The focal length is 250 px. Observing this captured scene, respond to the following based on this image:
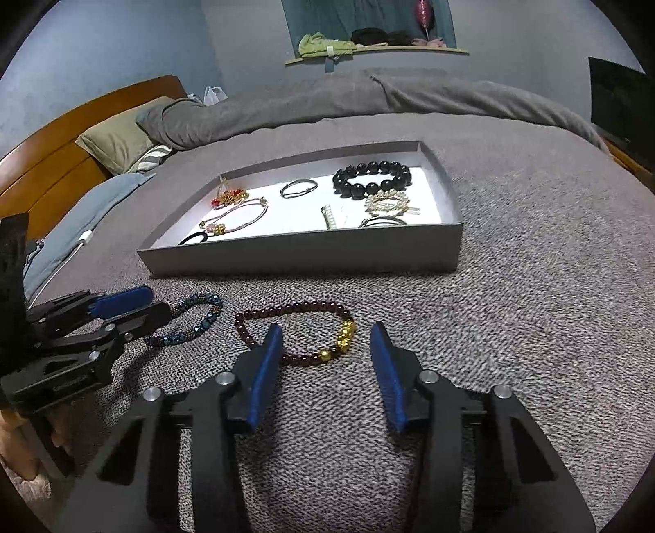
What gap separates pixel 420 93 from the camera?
547mm

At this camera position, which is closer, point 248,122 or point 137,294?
point 137,294

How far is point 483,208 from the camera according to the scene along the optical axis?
0.630 feet

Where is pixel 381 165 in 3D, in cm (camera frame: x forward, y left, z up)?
(27.6, -6.8, 12.2)

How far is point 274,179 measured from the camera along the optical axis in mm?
333

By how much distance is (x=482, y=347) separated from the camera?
0.101 meters

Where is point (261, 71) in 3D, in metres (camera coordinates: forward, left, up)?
(1.765, 0.587, 1.836)

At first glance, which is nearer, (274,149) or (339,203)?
(339,203)

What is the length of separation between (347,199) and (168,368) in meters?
0.218

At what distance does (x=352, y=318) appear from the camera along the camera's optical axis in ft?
0.454

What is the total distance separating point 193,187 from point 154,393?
0.483 m

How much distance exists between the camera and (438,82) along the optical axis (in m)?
0.532

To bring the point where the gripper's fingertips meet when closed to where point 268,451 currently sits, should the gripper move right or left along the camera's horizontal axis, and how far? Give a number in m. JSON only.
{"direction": "left", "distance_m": 0.026}

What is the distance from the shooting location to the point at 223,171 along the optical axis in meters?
0.468

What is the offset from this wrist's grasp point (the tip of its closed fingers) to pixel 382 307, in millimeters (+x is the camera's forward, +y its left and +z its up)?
(12, -32, 14)

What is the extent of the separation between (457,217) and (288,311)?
0.402 feet

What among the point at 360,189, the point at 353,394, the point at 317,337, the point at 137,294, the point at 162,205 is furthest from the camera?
the point at 162,205

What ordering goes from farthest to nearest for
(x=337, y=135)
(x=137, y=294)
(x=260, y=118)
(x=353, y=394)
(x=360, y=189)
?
(x=260, y=118) → (x=337, y=135) → (x=360, y=189) → (x=137, y=294) → (x=353, y=394)

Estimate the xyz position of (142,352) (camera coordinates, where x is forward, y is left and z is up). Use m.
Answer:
(0.146, 0.137, -0.063)

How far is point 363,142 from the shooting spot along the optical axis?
409 mm

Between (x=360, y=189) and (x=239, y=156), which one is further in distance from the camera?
(x=239, y=156)

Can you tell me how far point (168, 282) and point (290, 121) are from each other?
0.688 m

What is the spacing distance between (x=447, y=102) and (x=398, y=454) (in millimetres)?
770

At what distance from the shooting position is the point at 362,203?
0.779 ft

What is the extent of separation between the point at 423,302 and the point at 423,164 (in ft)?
0.653

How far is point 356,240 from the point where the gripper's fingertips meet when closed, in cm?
5.9

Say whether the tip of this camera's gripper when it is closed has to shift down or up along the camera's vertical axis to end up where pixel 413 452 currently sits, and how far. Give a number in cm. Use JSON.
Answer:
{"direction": "down", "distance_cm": 3.9}
